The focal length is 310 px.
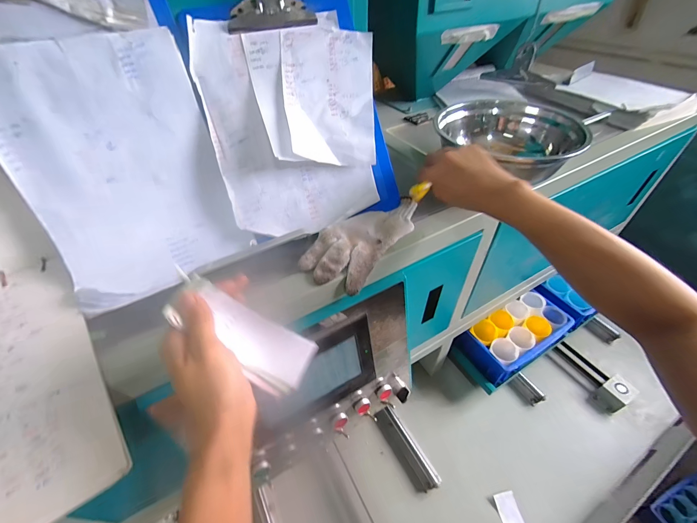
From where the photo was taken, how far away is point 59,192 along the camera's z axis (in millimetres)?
351

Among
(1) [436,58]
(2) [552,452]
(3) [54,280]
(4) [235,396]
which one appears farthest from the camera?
(2) [552,452]

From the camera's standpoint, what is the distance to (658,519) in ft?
3.49

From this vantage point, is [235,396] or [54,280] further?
[54,280]

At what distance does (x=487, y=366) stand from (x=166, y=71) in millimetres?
867

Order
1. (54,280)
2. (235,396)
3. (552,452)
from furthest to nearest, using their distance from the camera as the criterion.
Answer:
(552,452) → (54,280) → (235,396)

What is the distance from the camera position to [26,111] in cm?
32.6

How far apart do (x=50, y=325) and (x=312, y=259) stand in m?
0.29

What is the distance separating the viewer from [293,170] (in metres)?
0.43

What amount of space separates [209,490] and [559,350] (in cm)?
100.6

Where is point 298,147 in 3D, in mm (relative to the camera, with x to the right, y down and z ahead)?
(-66, -150, 402)

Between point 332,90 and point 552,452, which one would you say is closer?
point 332,90

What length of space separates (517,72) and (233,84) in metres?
0.71

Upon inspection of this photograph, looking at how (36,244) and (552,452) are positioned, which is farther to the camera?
(552,452)

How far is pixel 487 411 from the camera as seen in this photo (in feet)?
2.61

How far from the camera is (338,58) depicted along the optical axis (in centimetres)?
43.9

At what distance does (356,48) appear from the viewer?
445mm

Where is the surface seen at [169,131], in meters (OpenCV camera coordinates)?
(-0.225, -0.163, 0.384)

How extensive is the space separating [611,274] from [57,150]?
0.61 m

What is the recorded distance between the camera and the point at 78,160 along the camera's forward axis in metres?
0.35

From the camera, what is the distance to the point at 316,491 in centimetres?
67.6

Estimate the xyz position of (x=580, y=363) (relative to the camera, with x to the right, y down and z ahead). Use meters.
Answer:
(0.669, 0.295, 0.880)

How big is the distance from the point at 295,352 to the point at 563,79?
968 mm
